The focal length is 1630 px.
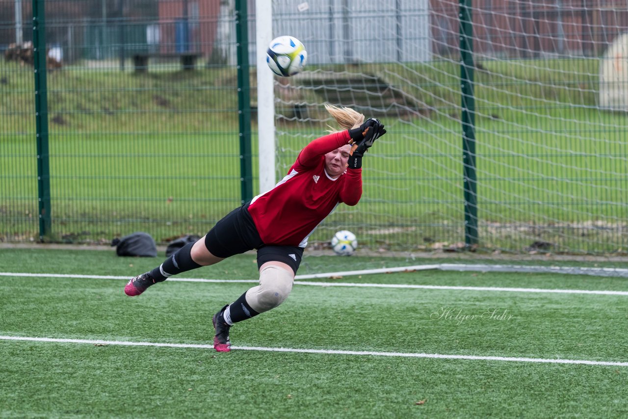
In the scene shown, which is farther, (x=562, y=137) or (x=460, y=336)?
(x=562, y=137)

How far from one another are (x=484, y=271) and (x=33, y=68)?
6675 millimetres

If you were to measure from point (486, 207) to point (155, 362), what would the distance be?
8821 mm

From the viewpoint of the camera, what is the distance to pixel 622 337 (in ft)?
35.9

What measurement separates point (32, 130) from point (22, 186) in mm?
697

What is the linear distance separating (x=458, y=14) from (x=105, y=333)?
7.37 meters

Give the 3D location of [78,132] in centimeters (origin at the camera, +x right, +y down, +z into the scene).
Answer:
(-283, -93, 1964)

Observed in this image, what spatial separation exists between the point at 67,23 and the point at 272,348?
966 cm

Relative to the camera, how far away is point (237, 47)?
59.6 ft

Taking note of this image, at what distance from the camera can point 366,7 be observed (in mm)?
17516

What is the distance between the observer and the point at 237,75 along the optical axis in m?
18.3

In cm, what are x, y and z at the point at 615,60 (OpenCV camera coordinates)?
(305, -150, 1652)

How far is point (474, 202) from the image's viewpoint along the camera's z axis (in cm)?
1767

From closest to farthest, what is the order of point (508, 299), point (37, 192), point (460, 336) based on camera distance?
1. point (460, 336)
2. point (508, 299)
3. point (37, 192)

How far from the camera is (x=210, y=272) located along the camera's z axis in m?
16.3

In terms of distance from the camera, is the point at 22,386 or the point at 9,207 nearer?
the point at 22,386

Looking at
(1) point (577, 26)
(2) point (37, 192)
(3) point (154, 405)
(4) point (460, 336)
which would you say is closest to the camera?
(3) point (154, 405)

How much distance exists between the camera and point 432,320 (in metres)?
12.0

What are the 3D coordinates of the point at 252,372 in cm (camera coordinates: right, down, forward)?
(-36, 95, 952)

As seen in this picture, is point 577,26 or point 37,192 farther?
point 37,192

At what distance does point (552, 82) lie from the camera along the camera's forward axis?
1722 cm

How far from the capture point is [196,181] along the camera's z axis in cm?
2033

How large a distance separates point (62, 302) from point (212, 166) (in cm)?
626
